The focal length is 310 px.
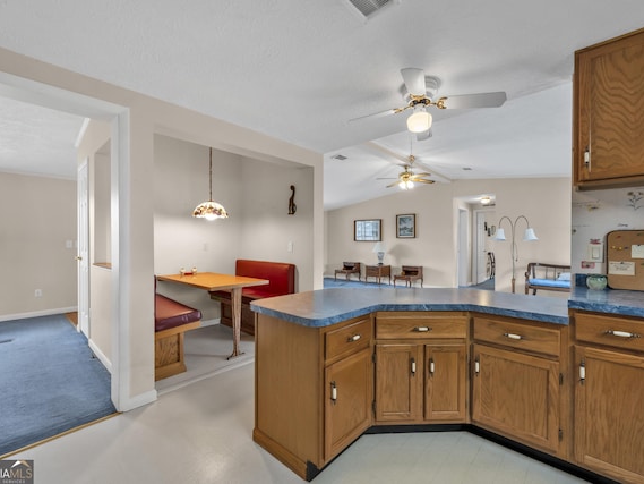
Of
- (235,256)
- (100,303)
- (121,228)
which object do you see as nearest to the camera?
(121,228)

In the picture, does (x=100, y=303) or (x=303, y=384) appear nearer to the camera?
(x=303, y=384)

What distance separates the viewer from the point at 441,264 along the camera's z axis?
8012 millimetres

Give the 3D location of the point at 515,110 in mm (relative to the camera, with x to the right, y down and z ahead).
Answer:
(2002, -1355, 3238)

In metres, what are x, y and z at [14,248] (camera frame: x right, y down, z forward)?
(-4.70, 0.10, 4.84)

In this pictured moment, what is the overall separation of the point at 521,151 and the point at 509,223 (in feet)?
8.86

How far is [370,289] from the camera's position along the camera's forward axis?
2457 mm

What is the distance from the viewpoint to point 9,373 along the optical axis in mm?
2940

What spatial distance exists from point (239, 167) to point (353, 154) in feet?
6.14

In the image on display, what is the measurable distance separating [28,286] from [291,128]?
5.06 metres

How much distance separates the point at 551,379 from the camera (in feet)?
5.48

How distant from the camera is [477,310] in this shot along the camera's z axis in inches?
74.2

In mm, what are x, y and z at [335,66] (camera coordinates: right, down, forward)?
(88, -1116, 2002)

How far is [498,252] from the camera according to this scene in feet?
23.3

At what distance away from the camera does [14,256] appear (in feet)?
15.9

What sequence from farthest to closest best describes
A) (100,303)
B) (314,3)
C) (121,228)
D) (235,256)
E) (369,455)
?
(235,256) → (100,303) → (121,228) → (369,455) → (314,3)

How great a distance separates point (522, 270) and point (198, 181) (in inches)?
263

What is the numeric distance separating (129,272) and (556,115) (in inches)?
169

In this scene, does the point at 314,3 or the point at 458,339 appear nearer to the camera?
the point at 314,3

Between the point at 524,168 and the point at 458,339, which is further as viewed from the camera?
the point at 524,168

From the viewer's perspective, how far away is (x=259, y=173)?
4.74m

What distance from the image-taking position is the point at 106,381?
2.81 m

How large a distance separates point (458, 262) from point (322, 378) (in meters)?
7.52
